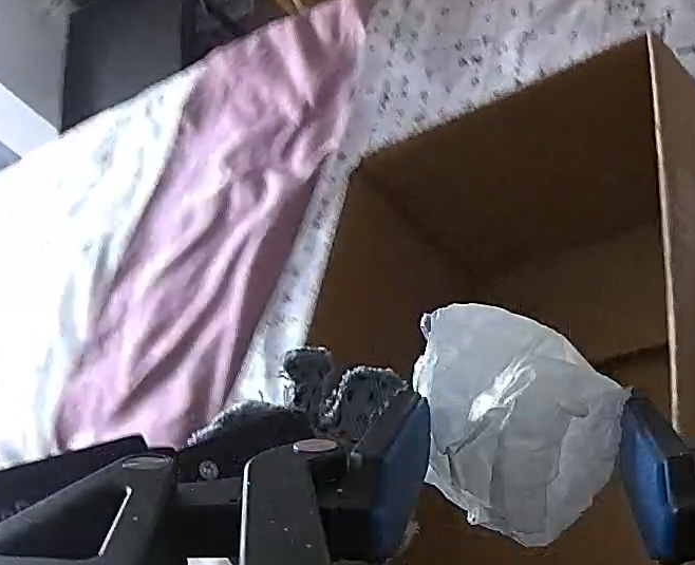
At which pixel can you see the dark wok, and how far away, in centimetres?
I'd need a view that shows the dark wok, and this one doesn't.
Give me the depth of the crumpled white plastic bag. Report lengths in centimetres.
About 12.2 cm.
